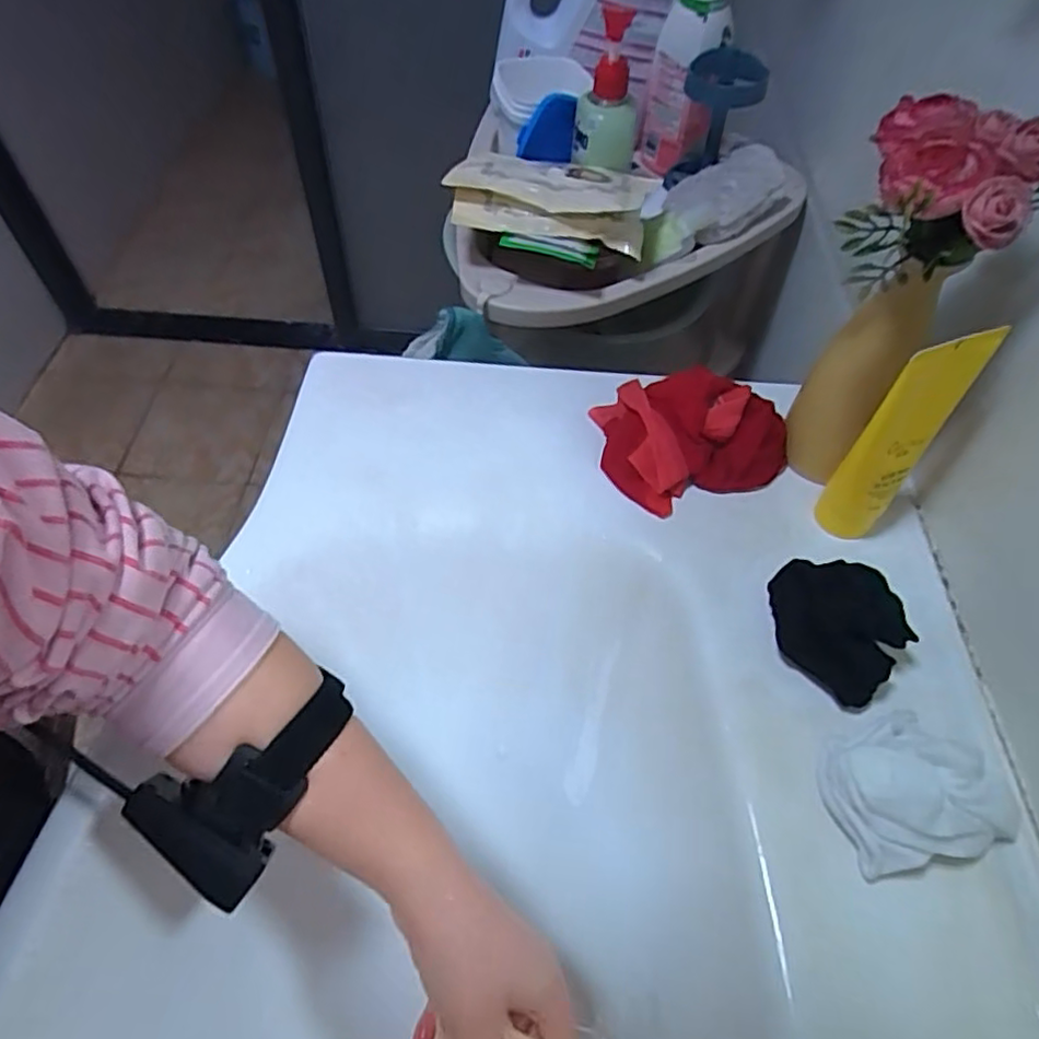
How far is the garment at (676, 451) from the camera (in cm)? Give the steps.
Edge pixels: (601, 469), (780, 415)
Actual size ~ 13.2 cm
Apparent size = sqrt((780 - 601)**2 + (469 - 415)**2) = 187 px
Focal length ~ 690 px
Depth = focal length * actual size / apparent size = 690 * 13.2 / 187 = 48.7 cm
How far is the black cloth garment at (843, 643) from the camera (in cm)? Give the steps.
Edge pixels: (772, 577), (890, 675)
Actual size ~ 8.9 cm
Apparent size = sqrt((890 - 772)**2 + (675 - 577)**2) = 153 px
Depth = focal length * actual size / apparent size = 690 * 8.9 / 153 = 40.1 cm
